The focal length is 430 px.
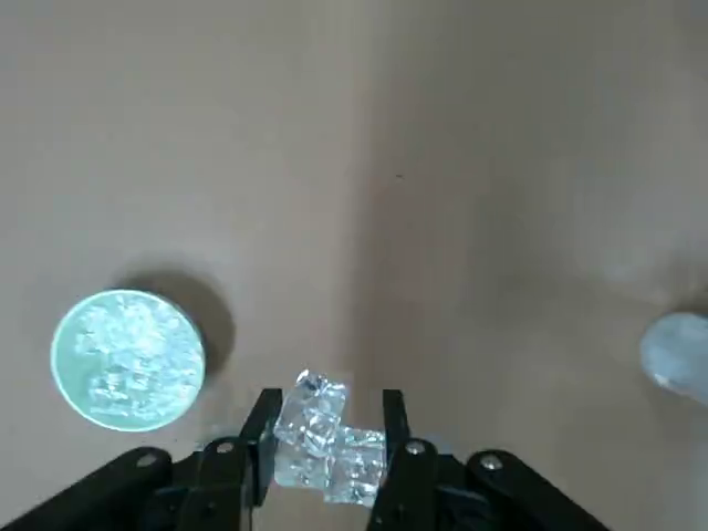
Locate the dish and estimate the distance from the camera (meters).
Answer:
(127,358), 0.407 meters

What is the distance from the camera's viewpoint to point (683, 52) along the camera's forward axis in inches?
16.84

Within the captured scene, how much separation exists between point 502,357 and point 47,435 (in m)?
0.491

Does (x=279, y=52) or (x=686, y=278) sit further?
(x=686, y=278)

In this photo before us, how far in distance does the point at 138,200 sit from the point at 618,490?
24.37 inches

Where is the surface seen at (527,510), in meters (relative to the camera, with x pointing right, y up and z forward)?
(0.034, -0.048, 0.085)

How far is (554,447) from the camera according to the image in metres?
0.483

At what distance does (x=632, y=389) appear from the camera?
1.572ft

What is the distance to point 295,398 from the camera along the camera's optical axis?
6.05 inches

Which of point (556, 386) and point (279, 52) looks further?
point (556, 386)

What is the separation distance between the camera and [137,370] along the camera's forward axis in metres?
0.407

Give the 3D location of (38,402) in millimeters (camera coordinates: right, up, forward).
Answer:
(-331, -136, 443)

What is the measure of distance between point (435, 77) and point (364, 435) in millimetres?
372

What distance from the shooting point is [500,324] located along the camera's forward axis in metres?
0.459

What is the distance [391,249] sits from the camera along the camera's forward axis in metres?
0.440

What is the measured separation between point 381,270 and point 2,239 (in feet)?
1.231

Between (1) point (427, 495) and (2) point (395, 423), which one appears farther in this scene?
(2) point (395, 423)

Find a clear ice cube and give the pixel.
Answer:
(319, 434)

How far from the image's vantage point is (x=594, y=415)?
48.1cm
